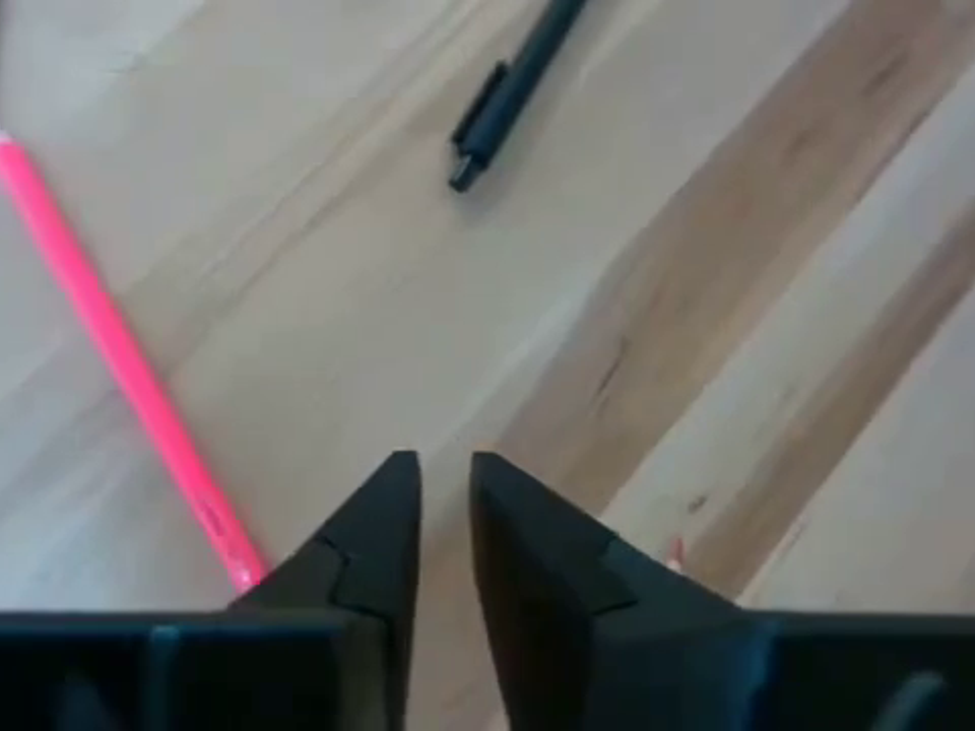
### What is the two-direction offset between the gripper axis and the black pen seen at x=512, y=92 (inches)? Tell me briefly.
It's 0.9 inches right and 2.6 inches up.

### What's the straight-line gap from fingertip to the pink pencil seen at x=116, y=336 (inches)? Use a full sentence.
The pink pencil seen at x=116, y=336 lies roughly 4.0 inches from the fingertips.

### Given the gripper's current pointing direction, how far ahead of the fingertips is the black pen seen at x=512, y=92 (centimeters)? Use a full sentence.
The approach depth from the fingertips to the black pen seen at x=512, y=92 is about 10.9 centimeters.

